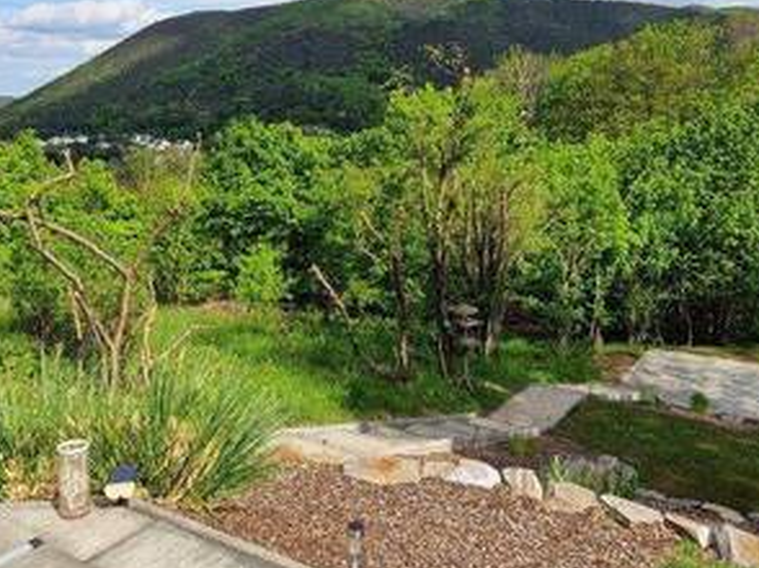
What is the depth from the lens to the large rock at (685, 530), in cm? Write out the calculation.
Edges: (665, 513), (712, 542)
Actual size parallel to the image plane ~ 38.6 cm
Size in the image = sqrt((712 - 665)**2 + (542 - 513)**2) = 55 px
Focal length ~ 770 px
Distance = focal length * actual size / size in the image = 770 * 38.6 / 55 = 540.4 cm
